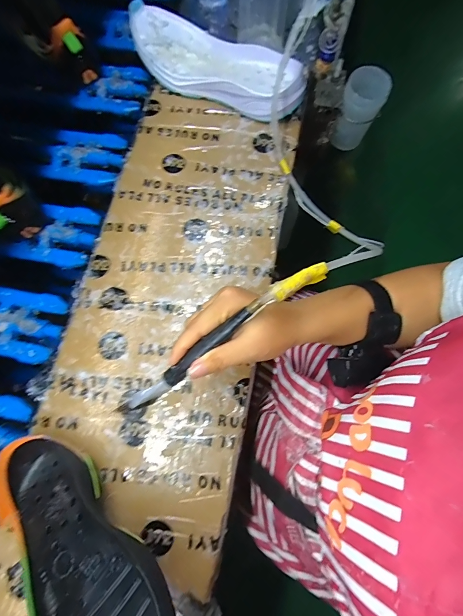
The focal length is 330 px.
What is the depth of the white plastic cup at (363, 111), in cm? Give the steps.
Opposite edges: (378, 66), (340, 150)
Physical size parallel to the image plane ~ 17.3 cm
Apparent size = sqrt((378 - 340)**2 + (150 - 66)**2) = 92 px
Depth = focal length * physical size / apparent size = 330 * 17.3 / 92 = 62.1 cm
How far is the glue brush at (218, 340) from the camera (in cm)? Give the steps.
Opposite edges: (120, 410), (325, 262)
Physical size parallel to the image plane ~ 21.1 cm
Apparent size = sqrt((325 - 120)**2 + (410 - 262)**2) = 253 px
Depth = focal length * physical size / apparent size = 330 * 21.1 / 253 = 27.5 cm
